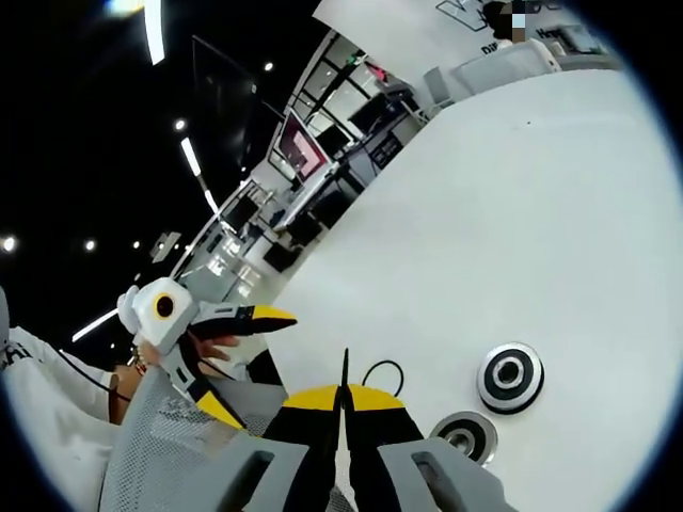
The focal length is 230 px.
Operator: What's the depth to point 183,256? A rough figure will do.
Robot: 441 centimetres
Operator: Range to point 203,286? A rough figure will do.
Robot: 453 centimetres
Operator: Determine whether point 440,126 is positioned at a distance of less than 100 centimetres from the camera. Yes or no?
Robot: yes
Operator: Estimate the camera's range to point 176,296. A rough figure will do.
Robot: 20 centimetres
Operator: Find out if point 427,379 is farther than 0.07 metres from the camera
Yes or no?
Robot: yes
